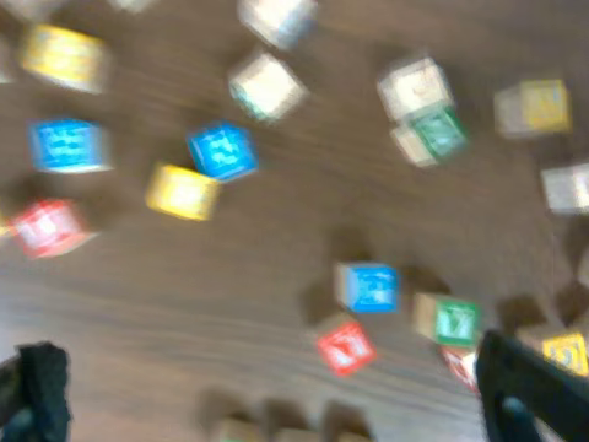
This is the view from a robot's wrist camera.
- Which has more distance from the camera: point x=344, y=345 or point x=504, y=209?
- Point x=504, y=209
- More than 20 inches between the camera and point x=136, y=130? Answer yes or no.
- No
- Can you see whether point x=270, y=295 or point x=535, y=418 is farther from the camera?
- Point x=270, y=295
- Quick one: depth of point x=308, y=422?
- 12.2 inches
- I need the actual distance from point x=344, y=345 to point x=124, y=65, not the on-screen one.
- 10.2 inches
